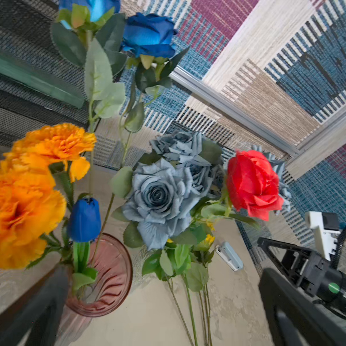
| the pink vase at [105, 278] vertical alignment error from the gripper's centerline, hand camera | down 0.182 metres |
| the pink vase at [105, 278] lateral displacement from the jaws | left 0.096 metres |
| forward distance from the gripper tips along the approach axis to the pink vase at [105, 278] | 0.127 metres |
| left or right from the gripper to the blue tulip at [84, 220] | left |
| the blue tulip at [84, 220] forward separation from the jaw tips along the approach axis | 0.083 metres |
